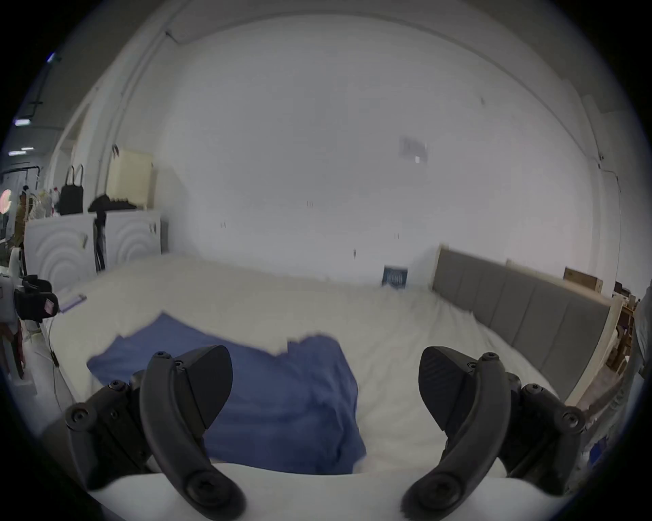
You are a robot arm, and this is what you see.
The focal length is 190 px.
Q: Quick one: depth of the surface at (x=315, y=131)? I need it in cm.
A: about 115.9 centimeters
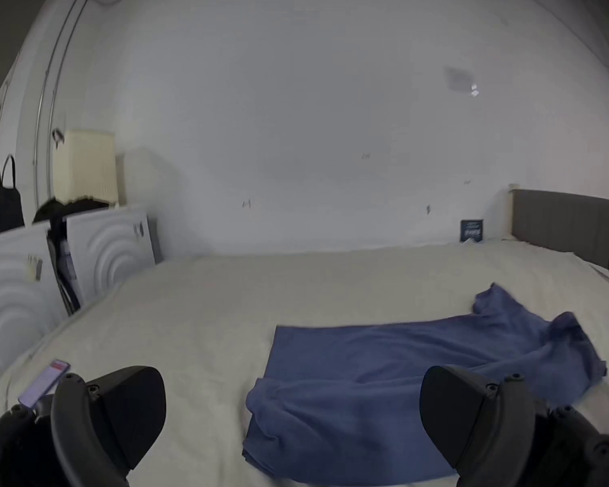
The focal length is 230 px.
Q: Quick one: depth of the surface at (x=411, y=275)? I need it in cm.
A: about 79.9 centimeters
